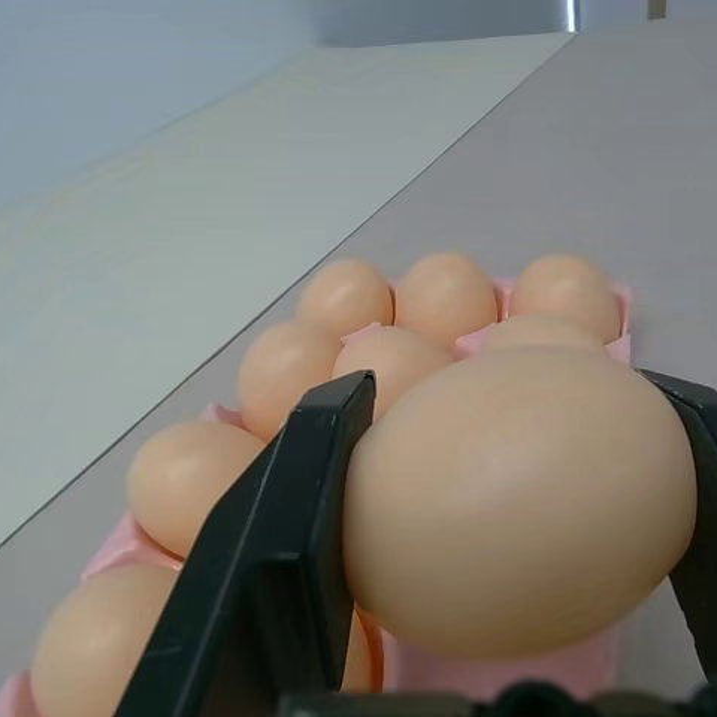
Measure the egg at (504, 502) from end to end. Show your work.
Actual size ≈ 4.3 cm
Edge pixels: (345, 502), (695, 502)
Size in the image = 695 - 345 = 350 px
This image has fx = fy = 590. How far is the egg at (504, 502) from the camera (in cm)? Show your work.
Distance = focal length × actual size / size in the image = 590 × 4.3 / 350 = 7.2 cm
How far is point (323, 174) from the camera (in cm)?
44.6
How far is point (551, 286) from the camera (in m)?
0.20
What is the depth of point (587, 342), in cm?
15.5
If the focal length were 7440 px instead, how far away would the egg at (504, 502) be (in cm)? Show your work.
Distance = focal length × actual size / size in the image = 7440 × 4.3 / 350 = 91.4 cm
